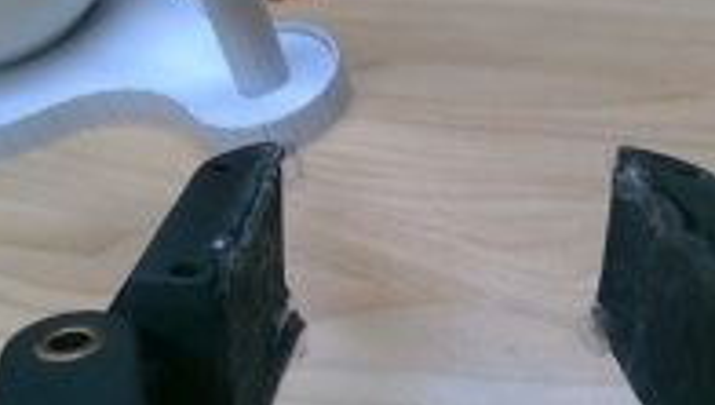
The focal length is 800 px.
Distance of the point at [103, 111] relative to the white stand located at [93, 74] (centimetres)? Approximately 1.7 centimetres
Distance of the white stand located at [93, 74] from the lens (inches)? Approximately 12.3 inches
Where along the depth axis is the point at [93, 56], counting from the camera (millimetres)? Approximately 324 millimetres
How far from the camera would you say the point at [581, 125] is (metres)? Approximately 0.252 metres
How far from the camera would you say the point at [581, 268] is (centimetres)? Approximately 21.6 centimetres
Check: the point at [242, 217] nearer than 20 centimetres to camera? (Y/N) Y
